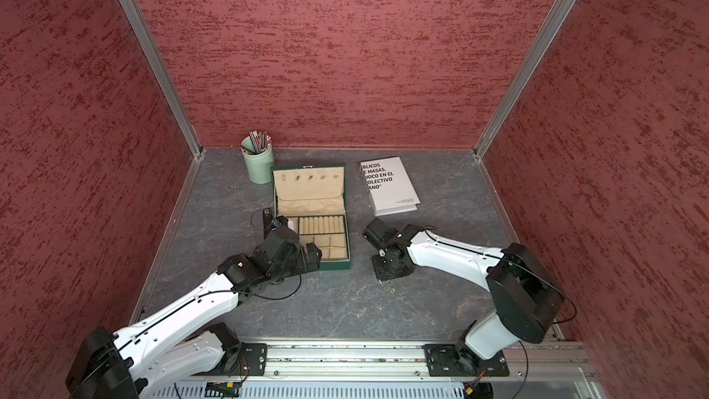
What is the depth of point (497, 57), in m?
0.958
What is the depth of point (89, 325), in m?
0.708
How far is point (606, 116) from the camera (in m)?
0.711
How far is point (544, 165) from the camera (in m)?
0.912
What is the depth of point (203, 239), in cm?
97.4
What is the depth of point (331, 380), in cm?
73.6
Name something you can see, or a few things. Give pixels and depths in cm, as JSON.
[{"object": "mint green pencil cup", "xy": [260, 166], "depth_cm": 103.2}, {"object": "coloured pencils bundle", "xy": [260, 141], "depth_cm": 106.1}]
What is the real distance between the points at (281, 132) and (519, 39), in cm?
86.9
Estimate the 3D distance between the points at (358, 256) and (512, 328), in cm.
49.8
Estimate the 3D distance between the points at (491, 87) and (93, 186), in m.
1.240
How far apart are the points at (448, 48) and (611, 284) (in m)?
0.755
